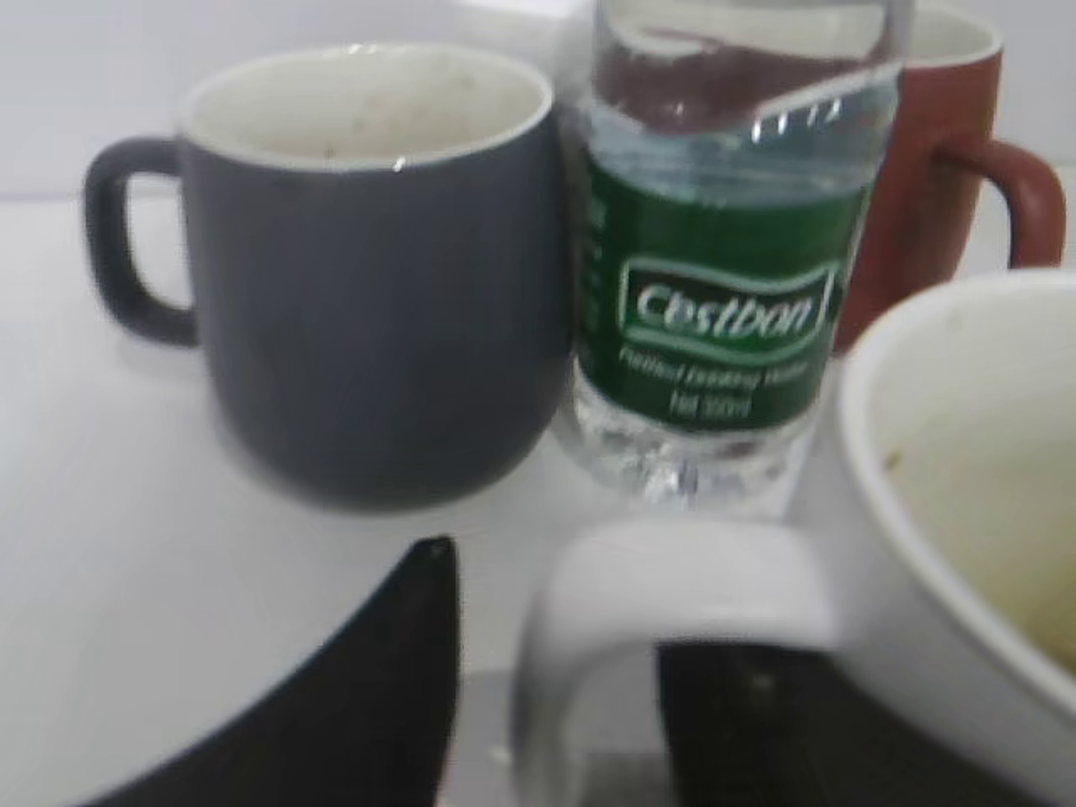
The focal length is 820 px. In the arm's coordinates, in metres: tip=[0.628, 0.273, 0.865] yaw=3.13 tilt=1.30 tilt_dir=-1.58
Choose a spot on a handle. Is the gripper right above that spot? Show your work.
Handle: pixel (673, 580)
Going straight down, the gripper lands at: (548, 740)
Error right in the image ~ 0.015 m
Error up in the image ~ -0.009 m, ignoring height (the point only appears above the landing spot because of the viewpoint)
Image right, in the arm's axes = (cos(yaw), sin(yaw)) = (cos(3.13), sin(3.13)) = (-1.000, 0.012)
Image up, in the arm's axes = (-sin(yaw), cos(yaw)) = (-0.012, -1.000)
Move = error right * image right + error up * image up = 0.015 * (-1.000, 0.012) + (-0.009) * (-0.012, -1.000) = (-0.015, 0.009) m
Goal = tip + move = (0.628, 0.273) + (-0.015, 0.009) = (0.613, 0.282) m
Distance to move = sqrt((-0.015)**2 + 0.009**2) = 0.017 m
Lined up (within 0.02 m)? 0.017 < 0.02, so yes
